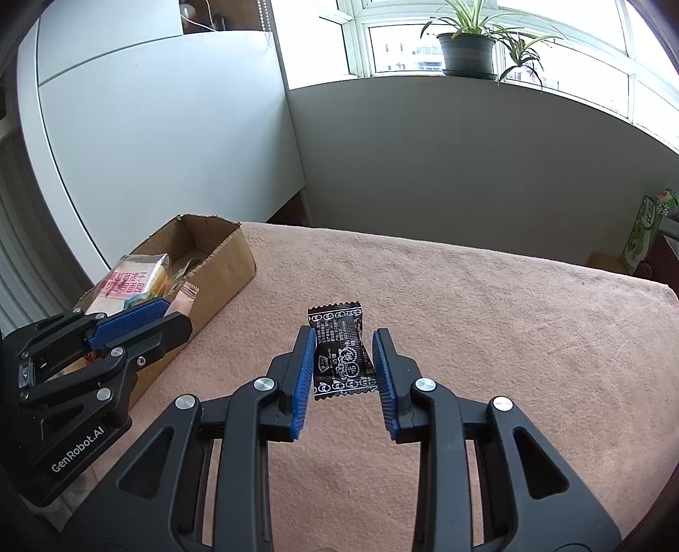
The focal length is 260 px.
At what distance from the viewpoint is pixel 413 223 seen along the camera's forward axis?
75.5 centimetres

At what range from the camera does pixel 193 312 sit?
0.223m

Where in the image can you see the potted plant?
(467,47)

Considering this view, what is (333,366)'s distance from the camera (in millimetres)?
117

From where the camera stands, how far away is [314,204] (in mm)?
854

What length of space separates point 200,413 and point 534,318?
9.95 inches

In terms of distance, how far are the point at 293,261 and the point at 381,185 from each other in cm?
50.7

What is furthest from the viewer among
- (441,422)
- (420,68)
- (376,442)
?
(420,68)

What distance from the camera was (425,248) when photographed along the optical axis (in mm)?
284

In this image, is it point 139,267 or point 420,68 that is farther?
point 420,68

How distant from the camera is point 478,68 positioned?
1.373 feet

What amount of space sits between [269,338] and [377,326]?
9.7 centimetres

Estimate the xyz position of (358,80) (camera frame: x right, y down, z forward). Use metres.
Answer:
(0.045, -0.479, 0.542)

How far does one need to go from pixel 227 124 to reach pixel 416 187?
1.675 feet

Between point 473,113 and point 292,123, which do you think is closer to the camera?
point 473,113

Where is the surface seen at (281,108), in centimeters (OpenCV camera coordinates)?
(-16.6, -45.0, 62.6)

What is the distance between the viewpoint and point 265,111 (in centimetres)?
57.3

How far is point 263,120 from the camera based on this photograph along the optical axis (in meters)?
0.576
